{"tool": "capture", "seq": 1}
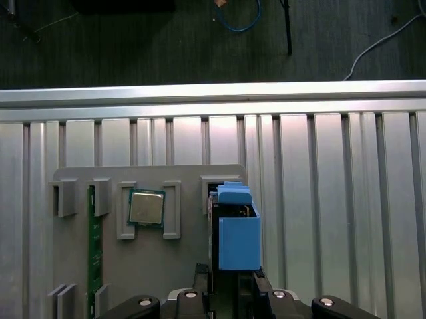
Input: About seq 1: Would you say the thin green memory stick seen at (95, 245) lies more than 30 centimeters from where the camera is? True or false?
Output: false
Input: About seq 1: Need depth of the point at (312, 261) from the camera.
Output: about 28.8 centimeters
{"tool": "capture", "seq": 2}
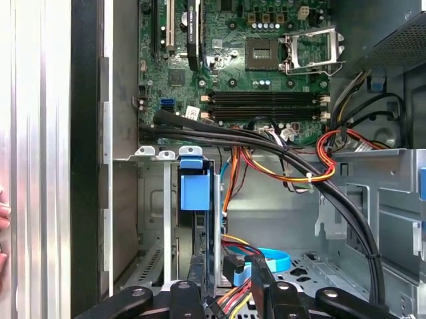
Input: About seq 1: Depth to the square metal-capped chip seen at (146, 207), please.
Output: about 26.6 centimeters
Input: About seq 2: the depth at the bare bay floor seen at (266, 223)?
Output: about 35.3 centimeters
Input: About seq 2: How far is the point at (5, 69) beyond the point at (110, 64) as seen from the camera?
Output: about 16.6 centimeters
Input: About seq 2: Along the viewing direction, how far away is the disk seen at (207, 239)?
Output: about 20.4 centimeters
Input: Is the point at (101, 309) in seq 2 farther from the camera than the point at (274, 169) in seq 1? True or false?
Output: false
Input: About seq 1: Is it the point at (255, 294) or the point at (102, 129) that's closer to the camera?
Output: the point at (255, 294)
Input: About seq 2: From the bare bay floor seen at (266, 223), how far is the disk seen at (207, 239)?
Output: about 16.9 centimeters
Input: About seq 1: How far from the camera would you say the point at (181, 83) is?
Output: about 113.2 centimeters
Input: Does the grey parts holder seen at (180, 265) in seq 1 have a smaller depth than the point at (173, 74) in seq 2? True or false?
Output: true
